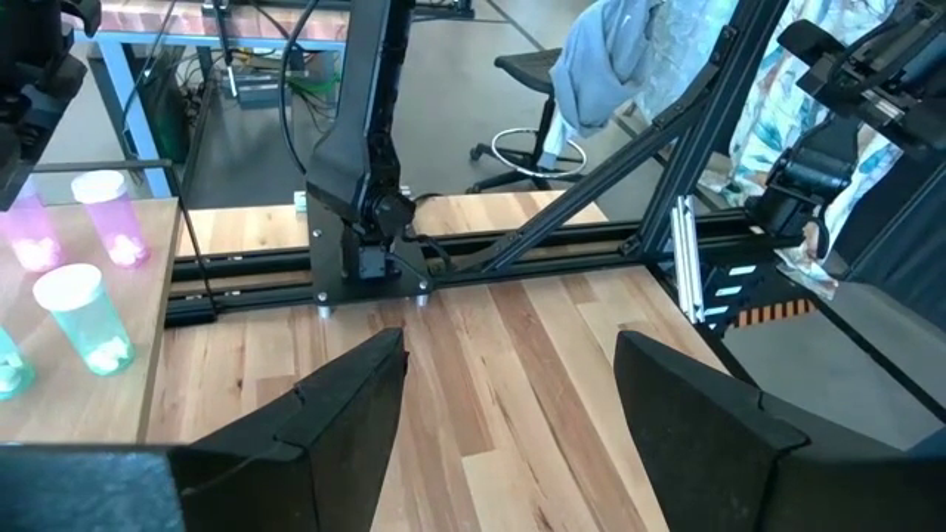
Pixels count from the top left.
Would a move to the left bring the gripper in line with the magenta medicine bottle at (99, 189)? Reply YES or NO.
Answer:
YES
how far forward must the claw go to be level with the magenta medicine bottle at (99, 189)
Report lengths in inches. A rough figure will do.
Answer:
about 8 inches
